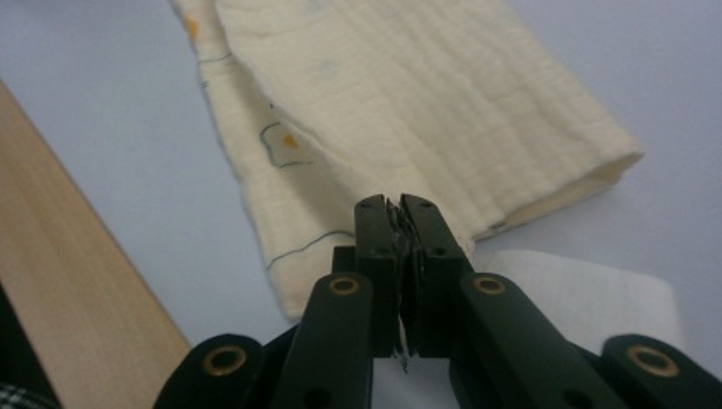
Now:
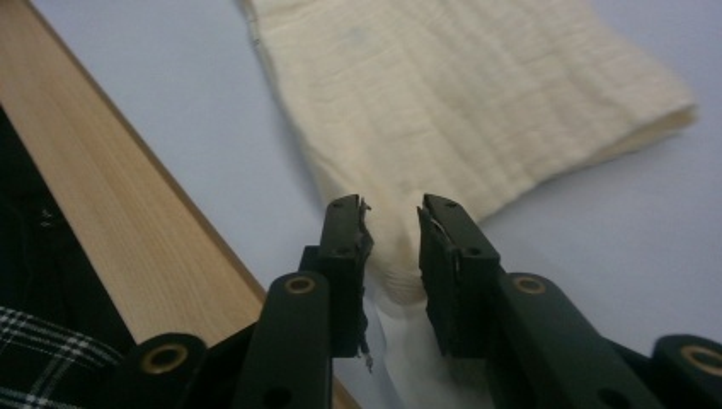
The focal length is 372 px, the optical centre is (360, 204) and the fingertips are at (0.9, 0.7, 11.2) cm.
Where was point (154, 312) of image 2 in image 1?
[84, 372]
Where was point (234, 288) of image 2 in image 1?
[171, 345]
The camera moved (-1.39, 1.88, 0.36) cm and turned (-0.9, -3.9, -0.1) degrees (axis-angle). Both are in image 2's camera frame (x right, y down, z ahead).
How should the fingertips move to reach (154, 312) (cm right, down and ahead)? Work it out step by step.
Same point in image 1: (84, 372)
Lens distortion: small
With the camera's turn undone = (84, 372) rotated by (0.9, 3.9, 0.1) degrees = (123, 357)
Disparity in y = 357 - 312 = 45 px
Pixels from centre = 357 - 204 = 153 px
Depth = (focal length * move down - pixels from centre * move ahead) / disparity = (372 * 1.88 - 153 * 0.36) / 45 = (699.36 - 55.08) / 45 = 644.28 / 45 = 14.3 cm
Right of the camera = (x - centre x) * depth / focal length = (154 - 360) * 14.3 / 372 = -7.9 cm
Down from the camera = (y - centre y) * depth / focal length = (312 - 204) * 14.3 / 372 = 4.2 cm
From the fingertips = (right, down, depth) - fingertips = (-7.9, 4.2, 14.3) - (0.9, 0.7, 11.2) = (-8.8, 3.5, 3.1) cm
Would closing now pinch that exact spot? no
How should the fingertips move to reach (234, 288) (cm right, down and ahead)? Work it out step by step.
Same point in image 1: (171, 345)
Lens distortion: small
With the camera's turn undone = (171, 345) rotated by (0.9, 3.9, 0.1) degrees = (203, 334)
Disparity in y = 334 - 288 = 46 px
Pixels from centre = 334 - 204 = 130 px
Depth = (focal length * move down - pixels from centre * move ahead) / disparity = (372 * 1.88 - 130 * 0.36) / 46 = (699.36 - 46.8) / 46 = 652.56 / 46 = 14.2 cm
Right of the camera = (x - centre x) * depth / focal length = (234 - 360) * 14.2 / 372 = -4.8 cm
Down from the camera = (y - centre y) * depth / focal length = (288 - 204) * 14.2 / 372 = 3.2 cm
From the fingertips = (right, down, depth) - fingertips = (-4.8, 3.2, 14.2) - (0.9, 0.7, 11.2) = (-5.7, 2.5, 3.0) cm
Would closing now pinch that exact spot? no
